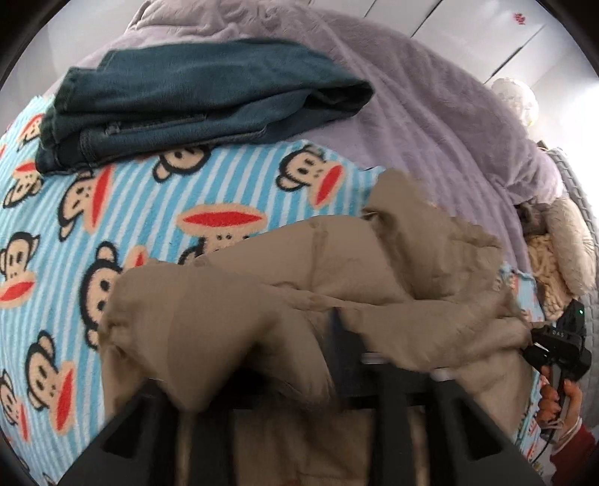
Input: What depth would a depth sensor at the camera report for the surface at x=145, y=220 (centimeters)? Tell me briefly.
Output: The depth of the surface at x=145, y=220 is 15.3 cm.
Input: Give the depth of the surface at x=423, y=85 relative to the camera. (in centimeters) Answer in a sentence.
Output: The camera is separated from the surface at x=423, y=85 by 41.4 cm.
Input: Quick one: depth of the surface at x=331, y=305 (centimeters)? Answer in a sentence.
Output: In camera coordinates, the surface at x=331, y=305 has a depth of 14.3 cm.
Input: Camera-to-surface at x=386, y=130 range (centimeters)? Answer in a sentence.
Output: In camera coordinates, the surface at x=386, y=130 has a depth of 32.1 cm.
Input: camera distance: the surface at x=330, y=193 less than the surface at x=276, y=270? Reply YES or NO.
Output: NO
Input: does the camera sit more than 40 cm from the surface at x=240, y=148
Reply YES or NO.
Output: NO
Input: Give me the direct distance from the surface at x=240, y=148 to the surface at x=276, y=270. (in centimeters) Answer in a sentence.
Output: The direct distance between the surface at x=240, y=148 and the surface at x=276, y=270 works out to 14.2 cm.
